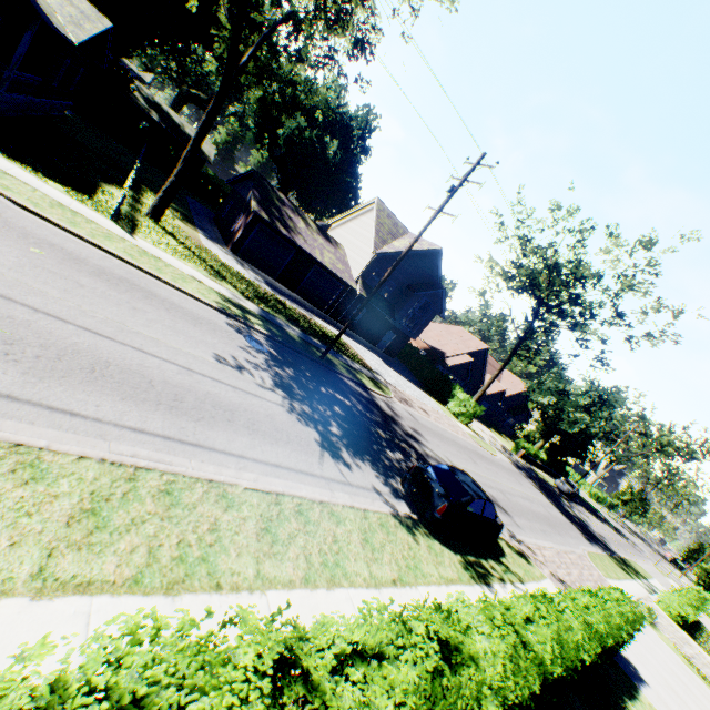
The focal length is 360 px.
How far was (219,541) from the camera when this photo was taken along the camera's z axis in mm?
5332

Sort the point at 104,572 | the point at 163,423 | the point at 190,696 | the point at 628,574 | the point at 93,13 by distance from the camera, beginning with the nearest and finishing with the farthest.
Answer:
the point at 190,696, the point at 104,572, the point at 163,423, the point at 93,13, the point at 628,574

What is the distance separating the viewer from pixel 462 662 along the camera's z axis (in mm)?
4395

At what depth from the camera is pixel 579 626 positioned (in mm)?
7621

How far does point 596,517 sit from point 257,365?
5116 cm

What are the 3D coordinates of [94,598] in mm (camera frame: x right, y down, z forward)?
(-2762, 2586, 3770)

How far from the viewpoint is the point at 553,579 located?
14.2m

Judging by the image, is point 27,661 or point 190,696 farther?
point 190,696

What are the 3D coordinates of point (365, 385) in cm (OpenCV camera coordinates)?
(58, 169, 1962)

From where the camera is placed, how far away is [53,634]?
3.34 meters

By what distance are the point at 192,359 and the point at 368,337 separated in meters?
26.8

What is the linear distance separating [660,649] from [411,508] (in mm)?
16225

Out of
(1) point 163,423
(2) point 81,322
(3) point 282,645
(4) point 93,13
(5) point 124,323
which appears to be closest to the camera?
(3) point 282,645

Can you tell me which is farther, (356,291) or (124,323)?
(356,291)

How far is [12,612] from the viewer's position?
3.27 metres

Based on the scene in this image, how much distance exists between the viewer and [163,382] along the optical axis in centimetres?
781

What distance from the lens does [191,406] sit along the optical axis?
777 centimetres

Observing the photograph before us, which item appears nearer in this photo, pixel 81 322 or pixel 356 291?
pixel 81 322

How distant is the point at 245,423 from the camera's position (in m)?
8.67

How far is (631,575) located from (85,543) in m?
36.4

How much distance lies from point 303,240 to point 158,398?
22.6 m

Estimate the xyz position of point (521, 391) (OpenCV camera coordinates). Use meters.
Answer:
(23.31, 5.03, 49.56)

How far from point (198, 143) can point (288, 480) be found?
17498 millimetres
